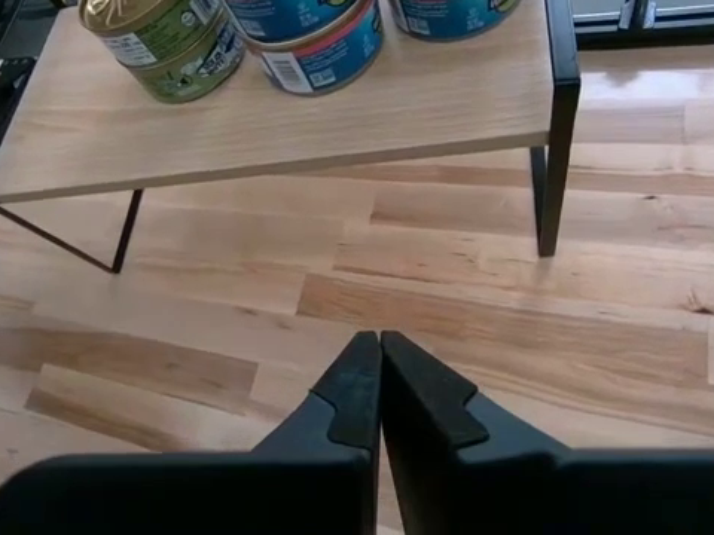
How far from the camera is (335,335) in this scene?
15.21 inches

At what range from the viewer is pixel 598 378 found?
0.32 metres

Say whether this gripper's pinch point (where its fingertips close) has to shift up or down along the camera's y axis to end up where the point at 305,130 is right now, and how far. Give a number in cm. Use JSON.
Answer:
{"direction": "up", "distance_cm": 9.9}

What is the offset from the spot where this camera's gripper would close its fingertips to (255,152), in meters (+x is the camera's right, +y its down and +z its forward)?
(-0.067, -0.087, 0.176)

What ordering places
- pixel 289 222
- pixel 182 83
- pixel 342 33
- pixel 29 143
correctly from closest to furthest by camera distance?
pixel 342 33 < pixel 182 83 < pixel 29 143 < pixel 289 222

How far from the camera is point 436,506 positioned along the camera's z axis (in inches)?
2.56

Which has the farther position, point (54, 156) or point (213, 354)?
point (213, 354)

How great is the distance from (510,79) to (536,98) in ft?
0.06

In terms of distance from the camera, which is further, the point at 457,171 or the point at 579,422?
the point at 457,171

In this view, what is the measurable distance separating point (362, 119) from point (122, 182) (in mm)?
164

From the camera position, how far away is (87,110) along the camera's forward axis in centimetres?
35.0

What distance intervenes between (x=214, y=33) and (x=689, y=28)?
373mm

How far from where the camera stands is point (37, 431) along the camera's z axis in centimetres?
42.6

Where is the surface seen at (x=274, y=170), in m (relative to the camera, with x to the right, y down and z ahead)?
(-0.049, -0.057, 0.282)

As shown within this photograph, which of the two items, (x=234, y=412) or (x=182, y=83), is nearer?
(x=182, y=83)

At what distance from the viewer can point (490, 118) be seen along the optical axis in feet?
0.81

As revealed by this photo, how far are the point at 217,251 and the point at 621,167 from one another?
35.0cm

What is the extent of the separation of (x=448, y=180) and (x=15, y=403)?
0.46 m

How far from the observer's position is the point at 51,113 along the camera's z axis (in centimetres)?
36.2

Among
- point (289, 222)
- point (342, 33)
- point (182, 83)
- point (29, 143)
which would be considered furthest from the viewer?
point (289, 222)

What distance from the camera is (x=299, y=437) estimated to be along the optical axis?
0.06 meters

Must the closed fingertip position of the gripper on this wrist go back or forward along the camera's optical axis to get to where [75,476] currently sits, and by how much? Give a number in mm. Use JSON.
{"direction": "back", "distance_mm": 76}

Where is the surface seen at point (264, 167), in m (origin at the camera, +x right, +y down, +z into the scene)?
(-0.055, -0.059, 0.282)

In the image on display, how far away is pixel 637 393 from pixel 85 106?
1.435 ft

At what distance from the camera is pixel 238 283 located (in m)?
0.43

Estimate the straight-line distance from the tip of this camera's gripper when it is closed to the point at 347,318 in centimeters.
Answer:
28.2

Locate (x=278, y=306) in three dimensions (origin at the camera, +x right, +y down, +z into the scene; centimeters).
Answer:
(-6.7, 3.4, 41.1)
